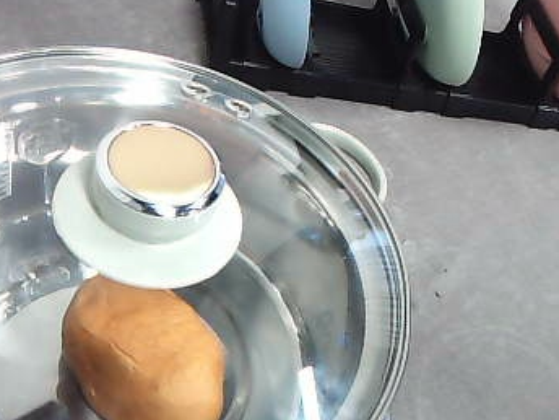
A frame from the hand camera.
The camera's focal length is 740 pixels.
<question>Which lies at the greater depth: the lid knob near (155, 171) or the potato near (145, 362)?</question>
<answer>the potato</answer>
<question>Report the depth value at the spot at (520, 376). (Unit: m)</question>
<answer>0.506 m</answer>
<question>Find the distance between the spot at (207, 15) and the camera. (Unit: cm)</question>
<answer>64.7 cm</answer>
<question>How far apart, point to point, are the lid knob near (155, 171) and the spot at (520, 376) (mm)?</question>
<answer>343 mm</answer>
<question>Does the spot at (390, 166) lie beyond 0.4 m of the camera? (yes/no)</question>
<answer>yes</answer>
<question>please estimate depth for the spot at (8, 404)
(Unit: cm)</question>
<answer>37.1 cm</answer>
